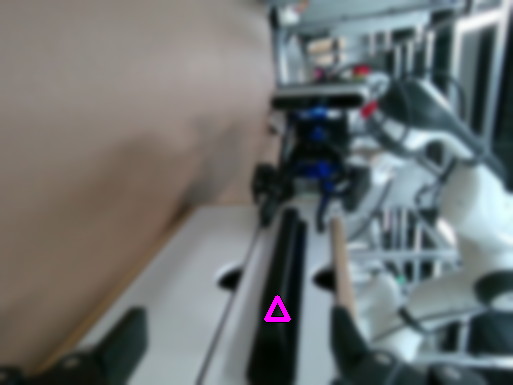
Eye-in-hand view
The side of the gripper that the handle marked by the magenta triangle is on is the right.
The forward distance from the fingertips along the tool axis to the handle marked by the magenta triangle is 31mm.
